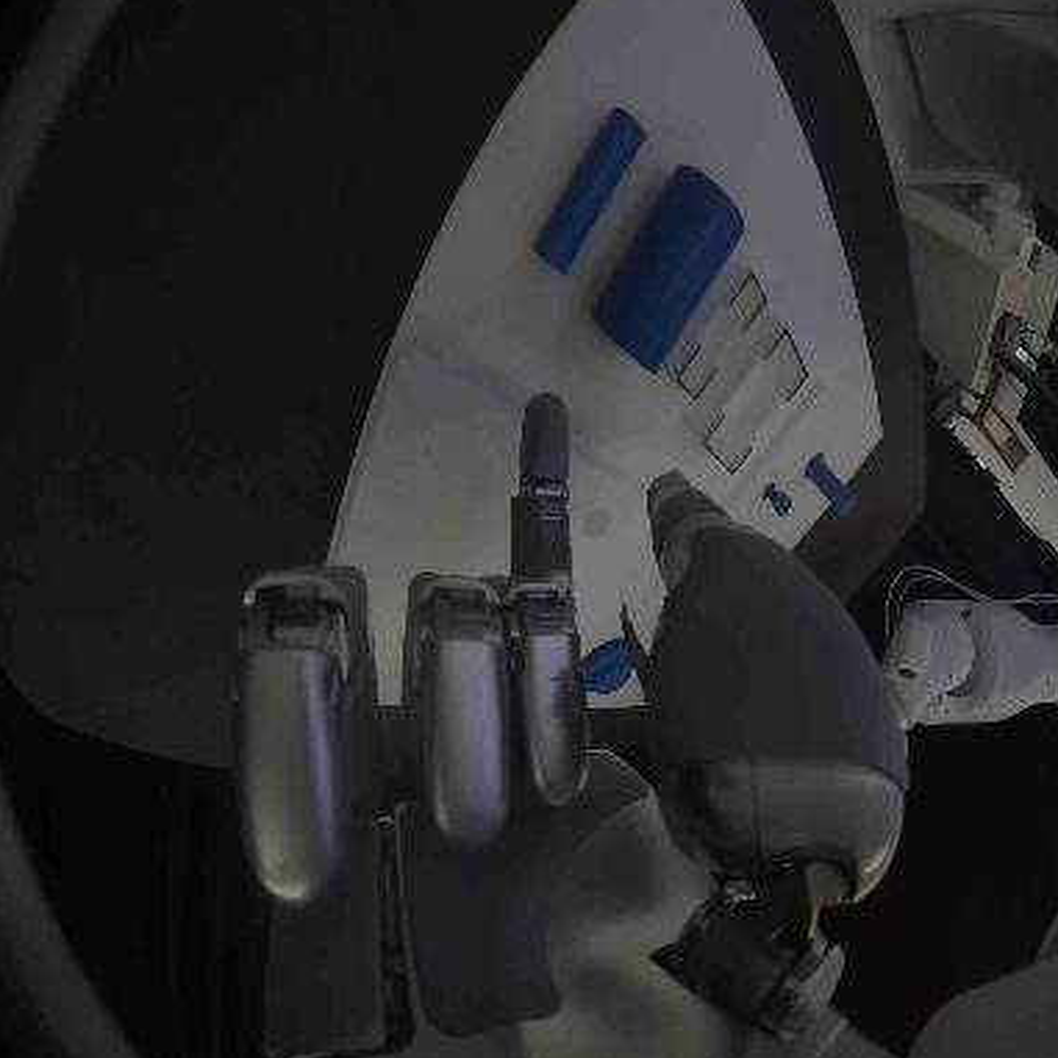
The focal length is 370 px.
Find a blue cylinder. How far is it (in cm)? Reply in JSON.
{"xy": [692, 229], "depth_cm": 11.1}
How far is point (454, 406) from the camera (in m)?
0.146
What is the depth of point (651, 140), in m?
0.111
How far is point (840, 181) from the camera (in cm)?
14.2
